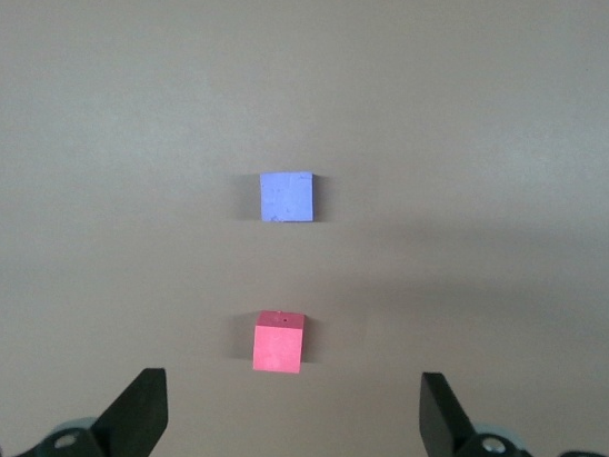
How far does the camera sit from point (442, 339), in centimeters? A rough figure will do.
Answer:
60 cm
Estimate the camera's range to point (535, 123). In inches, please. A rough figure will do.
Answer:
22 in
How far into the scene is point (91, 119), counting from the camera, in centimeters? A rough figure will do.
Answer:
57 cm
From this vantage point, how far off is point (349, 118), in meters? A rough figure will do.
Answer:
0.57 m
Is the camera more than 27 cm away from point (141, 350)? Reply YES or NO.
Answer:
YES
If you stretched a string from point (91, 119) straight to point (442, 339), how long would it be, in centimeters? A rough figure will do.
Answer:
56 cm
